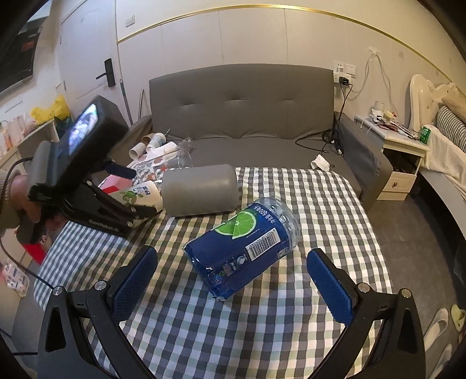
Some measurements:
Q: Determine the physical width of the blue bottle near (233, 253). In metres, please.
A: about 0.060 m
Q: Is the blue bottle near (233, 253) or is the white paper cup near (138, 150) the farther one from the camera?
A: the white paper cup
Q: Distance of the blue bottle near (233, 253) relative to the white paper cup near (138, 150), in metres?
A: about 1.011 m
